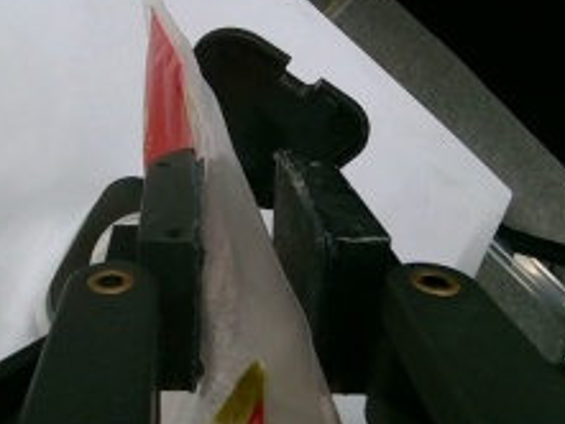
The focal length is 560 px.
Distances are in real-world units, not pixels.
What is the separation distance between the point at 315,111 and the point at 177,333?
13.6 cm

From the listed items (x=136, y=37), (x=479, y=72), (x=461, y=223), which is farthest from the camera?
(x=479, y=72)

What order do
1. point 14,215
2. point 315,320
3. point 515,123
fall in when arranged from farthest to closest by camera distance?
point 515,123 → point 14,215 → point 315,320

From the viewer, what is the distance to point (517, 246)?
139.6cm

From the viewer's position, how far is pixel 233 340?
8.1 centimetres

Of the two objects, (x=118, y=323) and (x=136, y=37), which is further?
(x=136, y=37)

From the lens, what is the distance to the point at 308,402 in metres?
0.08

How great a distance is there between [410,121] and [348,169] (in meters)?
0.07

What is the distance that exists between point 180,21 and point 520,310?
1.24 meters

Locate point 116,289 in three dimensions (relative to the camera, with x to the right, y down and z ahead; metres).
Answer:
(-0.022, 0.010, 0.071)

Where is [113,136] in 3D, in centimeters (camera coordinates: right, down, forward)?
(-10.1, -4.5, 32.1)

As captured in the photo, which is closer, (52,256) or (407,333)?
(407,333)

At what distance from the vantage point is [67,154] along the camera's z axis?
0.30m

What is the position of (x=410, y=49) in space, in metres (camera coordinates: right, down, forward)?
(0.288, -0.376, 1.338)

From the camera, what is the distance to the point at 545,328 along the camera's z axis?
141.4 centimetres

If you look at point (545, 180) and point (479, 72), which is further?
point (545, 180)

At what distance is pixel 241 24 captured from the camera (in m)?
0.39

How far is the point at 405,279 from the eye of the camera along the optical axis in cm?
8.1

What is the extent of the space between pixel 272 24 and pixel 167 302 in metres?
0.36

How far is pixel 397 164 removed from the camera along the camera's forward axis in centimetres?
42.1

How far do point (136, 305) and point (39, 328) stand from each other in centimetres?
23.2

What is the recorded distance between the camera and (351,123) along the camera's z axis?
203 mm

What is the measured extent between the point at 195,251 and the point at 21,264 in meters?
0.23
